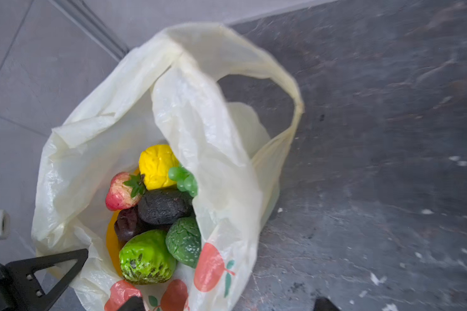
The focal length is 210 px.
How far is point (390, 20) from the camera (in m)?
0.261
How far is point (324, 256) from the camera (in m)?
0.229
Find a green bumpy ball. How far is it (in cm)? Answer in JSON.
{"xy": [146, 258], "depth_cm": 26.5}
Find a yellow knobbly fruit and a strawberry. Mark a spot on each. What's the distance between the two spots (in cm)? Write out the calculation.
Yellow knobbly fruit: at (157, 166), depth ≈ 29.5 cm
Strawberry: at (121, 192), depth ≈ 30.7 cm
Offset across the image ≈ 6.5 cm
Depth offset = 30.7 - 29.5 = 1.2 cm
Distance = √(offset across the image² + depth offset²) = √(6.5² + 1.2²) = 6.6 cm
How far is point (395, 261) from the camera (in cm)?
20.1
